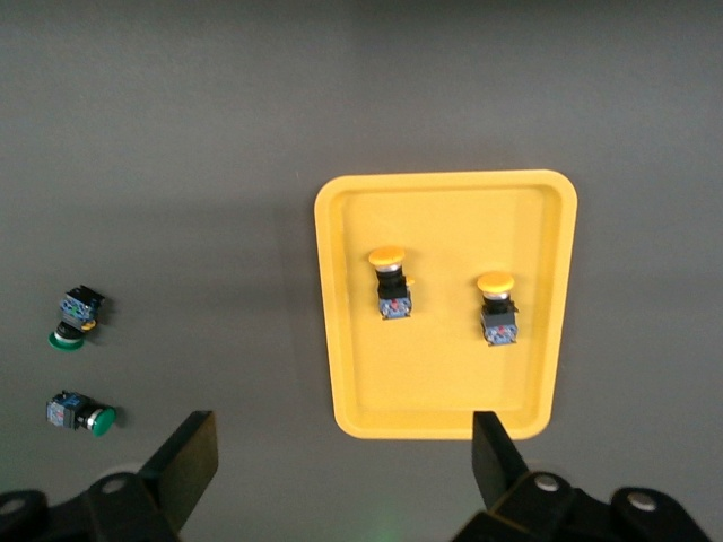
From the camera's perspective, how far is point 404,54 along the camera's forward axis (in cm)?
42.2

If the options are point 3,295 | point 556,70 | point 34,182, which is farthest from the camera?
point 3,295

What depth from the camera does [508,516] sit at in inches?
3.58

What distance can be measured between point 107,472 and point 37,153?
0.475 meters

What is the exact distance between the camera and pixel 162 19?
42.8cm

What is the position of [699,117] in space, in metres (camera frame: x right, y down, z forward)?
(0.327, -0.151, 0.423)

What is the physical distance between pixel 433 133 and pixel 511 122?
78 mm

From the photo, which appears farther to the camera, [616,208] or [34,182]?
[34,182]

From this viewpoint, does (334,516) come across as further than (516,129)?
Yes

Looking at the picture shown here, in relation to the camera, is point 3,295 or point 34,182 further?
point 3,295

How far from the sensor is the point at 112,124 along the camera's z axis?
46.9cm

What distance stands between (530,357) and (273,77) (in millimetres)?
429

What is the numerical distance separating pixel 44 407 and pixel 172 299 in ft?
0.934

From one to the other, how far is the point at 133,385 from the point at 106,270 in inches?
6.69

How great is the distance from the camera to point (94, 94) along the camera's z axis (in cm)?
45.8

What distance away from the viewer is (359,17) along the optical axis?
41.4 cm

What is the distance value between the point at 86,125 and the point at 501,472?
535 mm

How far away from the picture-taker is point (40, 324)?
0.571m

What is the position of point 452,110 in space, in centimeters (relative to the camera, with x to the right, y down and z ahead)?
(8.8, -16.3, 43.7)

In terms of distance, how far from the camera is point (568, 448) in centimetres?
58.1

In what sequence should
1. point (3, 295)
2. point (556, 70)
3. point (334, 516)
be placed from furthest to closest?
point (334, 516) → point (3, 295) → point (556, 70)

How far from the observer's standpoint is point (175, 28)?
16.92 inches

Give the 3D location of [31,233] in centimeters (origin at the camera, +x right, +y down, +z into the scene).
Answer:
(-40.3, -4.8, 52.3)
